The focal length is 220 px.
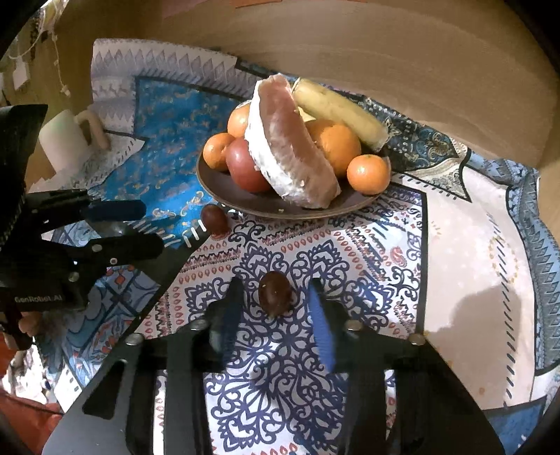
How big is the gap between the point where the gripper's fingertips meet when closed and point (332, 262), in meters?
0.04

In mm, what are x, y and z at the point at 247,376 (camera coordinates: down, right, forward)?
(78, -15, 97)

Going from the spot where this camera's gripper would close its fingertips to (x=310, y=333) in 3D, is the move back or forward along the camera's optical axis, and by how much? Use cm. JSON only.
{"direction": "back", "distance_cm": 1.9}

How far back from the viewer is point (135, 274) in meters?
0.14

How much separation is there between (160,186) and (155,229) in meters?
0.07

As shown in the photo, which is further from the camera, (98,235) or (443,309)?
(98,235)

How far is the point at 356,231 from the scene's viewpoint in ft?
0.51

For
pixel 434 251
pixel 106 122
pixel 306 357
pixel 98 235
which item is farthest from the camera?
pixel 106 122

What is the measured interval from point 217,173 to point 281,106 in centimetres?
9.2

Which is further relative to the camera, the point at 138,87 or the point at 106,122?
the point at 106,122

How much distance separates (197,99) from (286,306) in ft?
0.93

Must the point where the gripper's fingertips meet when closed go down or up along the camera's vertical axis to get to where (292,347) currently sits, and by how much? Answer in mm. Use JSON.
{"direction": "down", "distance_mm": 27}

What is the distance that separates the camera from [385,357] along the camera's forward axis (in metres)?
0.06

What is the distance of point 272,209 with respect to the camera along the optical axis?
0.16 metres

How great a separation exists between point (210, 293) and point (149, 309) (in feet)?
0.15

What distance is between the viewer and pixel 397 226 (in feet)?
0.51

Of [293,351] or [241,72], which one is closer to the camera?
[293,351]

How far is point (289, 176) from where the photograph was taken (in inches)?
5.24

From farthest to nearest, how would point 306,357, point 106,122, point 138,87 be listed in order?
point 106,122, point 138,87, point 306,357

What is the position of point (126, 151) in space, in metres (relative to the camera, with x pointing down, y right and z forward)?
(-0.139, -0.257, 0.291)

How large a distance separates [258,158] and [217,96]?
195mm

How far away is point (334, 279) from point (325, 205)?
5.4cm

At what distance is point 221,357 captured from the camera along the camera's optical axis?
0.219ft

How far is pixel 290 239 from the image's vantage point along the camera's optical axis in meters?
0.16

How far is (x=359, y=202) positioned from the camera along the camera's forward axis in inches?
5.93

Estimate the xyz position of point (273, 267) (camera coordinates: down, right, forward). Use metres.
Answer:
(0.024, -0.001, 0.144)

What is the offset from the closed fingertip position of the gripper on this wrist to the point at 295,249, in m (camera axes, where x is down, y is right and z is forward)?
(-0.024, 0.013, 0.022)
